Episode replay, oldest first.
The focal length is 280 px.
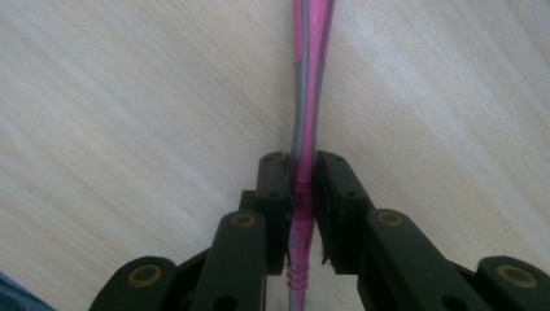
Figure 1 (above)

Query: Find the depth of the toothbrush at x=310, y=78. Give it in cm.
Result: 8.3 cm
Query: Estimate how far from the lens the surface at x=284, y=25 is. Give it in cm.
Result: 10.9 cm
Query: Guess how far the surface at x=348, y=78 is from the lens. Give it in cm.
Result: 11.4 cm
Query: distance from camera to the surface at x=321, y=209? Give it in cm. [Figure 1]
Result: 8.7 cm
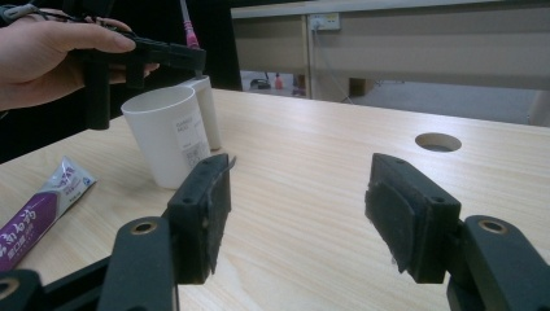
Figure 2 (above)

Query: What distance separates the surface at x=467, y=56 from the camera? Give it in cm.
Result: 127.7 cm
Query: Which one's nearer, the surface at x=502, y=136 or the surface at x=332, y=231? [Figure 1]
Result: The surface at x=332, y=231
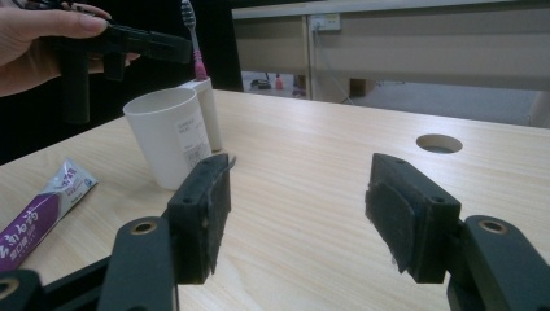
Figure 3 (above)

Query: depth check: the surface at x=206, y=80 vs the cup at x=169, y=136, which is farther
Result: The surface at x=206, y=80
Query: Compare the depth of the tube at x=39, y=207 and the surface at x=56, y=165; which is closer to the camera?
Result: The tube at x=39, y=207
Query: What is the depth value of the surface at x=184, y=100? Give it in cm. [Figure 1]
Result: 12.0 cm
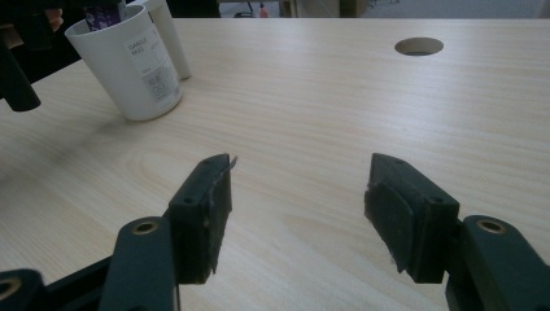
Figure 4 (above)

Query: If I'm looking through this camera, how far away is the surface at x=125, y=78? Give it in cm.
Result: 27.0 cm
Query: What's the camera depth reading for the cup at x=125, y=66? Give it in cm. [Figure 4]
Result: 26.2 cm
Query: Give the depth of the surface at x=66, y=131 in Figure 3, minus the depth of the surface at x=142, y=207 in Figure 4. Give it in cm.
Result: 92.9 cm
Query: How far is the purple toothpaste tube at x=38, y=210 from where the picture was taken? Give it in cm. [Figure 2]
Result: 26.9 cm
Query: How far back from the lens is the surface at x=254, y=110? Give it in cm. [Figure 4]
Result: 28.2 cm
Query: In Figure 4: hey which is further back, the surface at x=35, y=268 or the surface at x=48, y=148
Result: The surface at x=48, y=148
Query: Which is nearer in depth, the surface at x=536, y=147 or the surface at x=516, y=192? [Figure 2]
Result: The surface at x=516, y=192
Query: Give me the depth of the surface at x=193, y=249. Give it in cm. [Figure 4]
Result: 7.2 cm
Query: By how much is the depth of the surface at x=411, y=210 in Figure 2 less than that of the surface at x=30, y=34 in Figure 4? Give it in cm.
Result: 16.0 cm
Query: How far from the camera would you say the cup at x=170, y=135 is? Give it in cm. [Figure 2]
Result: 28.1 cm
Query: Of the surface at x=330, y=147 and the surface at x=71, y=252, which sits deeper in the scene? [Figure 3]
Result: The surface at x=330, y=147
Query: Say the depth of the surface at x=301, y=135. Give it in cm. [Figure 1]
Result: 8.8 cm
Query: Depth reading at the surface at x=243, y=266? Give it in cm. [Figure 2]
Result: 22.0 cm
